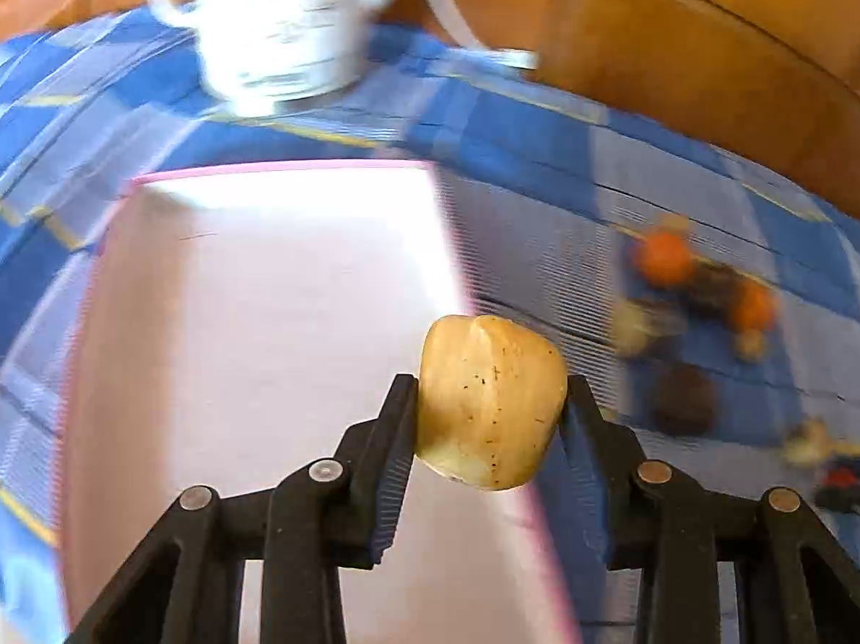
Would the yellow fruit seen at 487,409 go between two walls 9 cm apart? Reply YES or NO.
YES

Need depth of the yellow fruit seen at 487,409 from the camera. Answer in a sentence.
I'd estimate 10.0 cm.

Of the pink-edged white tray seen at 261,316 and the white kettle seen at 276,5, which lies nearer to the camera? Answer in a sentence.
The pink-edged white tray sits closer.

